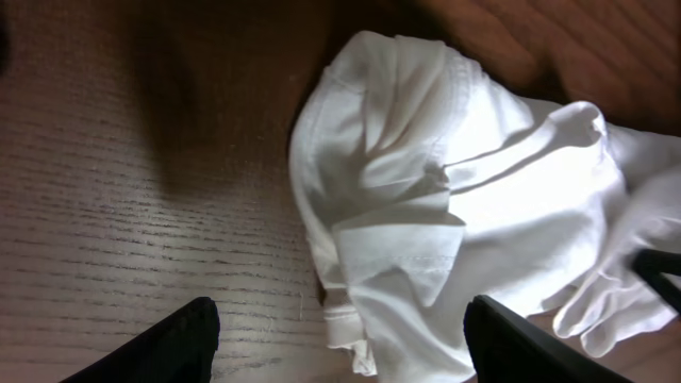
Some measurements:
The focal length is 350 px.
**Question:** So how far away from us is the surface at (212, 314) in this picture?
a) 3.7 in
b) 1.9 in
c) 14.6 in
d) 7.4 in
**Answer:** a

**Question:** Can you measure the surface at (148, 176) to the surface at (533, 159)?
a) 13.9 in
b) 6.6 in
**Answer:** b

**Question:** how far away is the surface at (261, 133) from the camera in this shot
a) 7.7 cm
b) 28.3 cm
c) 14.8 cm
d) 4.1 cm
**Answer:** c

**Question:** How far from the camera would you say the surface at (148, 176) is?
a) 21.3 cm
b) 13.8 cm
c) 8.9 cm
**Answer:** b

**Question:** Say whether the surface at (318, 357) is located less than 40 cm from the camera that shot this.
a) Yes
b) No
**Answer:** a

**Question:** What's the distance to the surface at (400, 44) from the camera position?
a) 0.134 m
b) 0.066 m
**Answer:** a

